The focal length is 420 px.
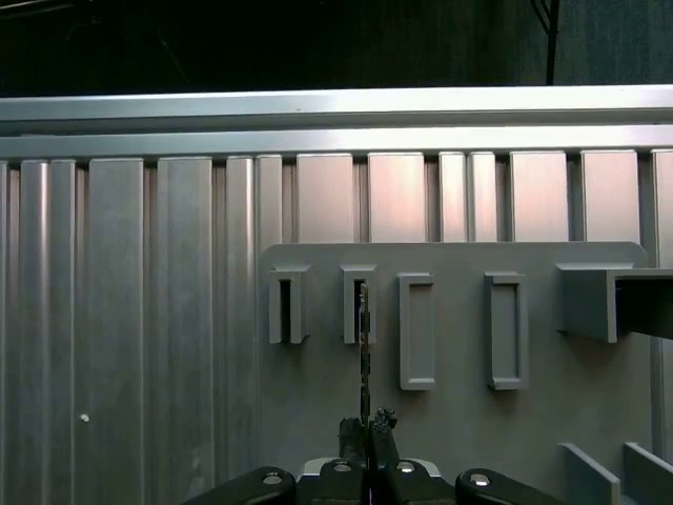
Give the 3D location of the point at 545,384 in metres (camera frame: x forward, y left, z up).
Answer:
(0.222, -0.113, -0.068)

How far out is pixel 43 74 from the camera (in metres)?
1.114

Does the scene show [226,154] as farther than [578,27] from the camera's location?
No

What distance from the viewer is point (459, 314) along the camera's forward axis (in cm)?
22.3

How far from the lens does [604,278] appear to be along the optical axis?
0.617ft

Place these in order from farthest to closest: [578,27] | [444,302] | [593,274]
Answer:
[578,27]
[444,302]
[593,274]

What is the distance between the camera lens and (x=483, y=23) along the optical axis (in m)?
1.084

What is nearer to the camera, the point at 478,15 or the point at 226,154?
the point at 226,154

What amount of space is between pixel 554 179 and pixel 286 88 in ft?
3.226

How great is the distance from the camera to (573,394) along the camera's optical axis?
22.2 cm

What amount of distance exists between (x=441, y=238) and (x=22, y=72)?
1358 millimetres

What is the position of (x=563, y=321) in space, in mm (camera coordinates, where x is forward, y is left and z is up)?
(222, -122, -34)

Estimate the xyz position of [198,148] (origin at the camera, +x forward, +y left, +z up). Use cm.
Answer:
(23.5, 7.7, 6.2)

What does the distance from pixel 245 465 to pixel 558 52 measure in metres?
1.247

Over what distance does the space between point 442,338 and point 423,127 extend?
11.7 cm

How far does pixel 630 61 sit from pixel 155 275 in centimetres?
132.4

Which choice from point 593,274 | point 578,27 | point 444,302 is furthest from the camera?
point 578,27

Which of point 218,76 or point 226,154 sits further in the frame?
point 218,76

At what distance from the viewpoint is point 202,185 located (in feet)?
0.771

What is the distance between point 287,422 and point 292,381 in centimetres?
2.2

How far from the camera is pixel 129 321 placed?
0.763 feet

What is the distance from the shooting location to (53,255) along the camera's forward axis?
0.235 metres

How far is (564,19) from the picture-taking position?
3.558ft
